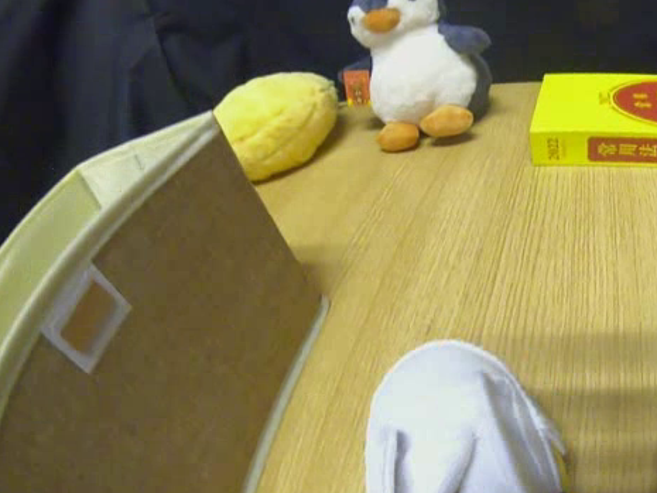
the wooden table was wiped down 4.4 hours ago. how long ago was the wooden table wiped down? 4.4 hours ago
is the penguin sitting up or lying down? it's sitting upright with its feet out in front.
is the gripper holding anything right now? it's not clear that it's holding anything, as no gripper fingers can be plainly made out.
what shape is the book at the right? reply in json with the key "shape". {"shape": "rectangular block"}
How much distance separates the camera from the plush penguin at 417,62? (in inches) Looks like 17.6 inches.
Range to the yellow plush at 277,120? (in inches) I'd say 19.8 inches.
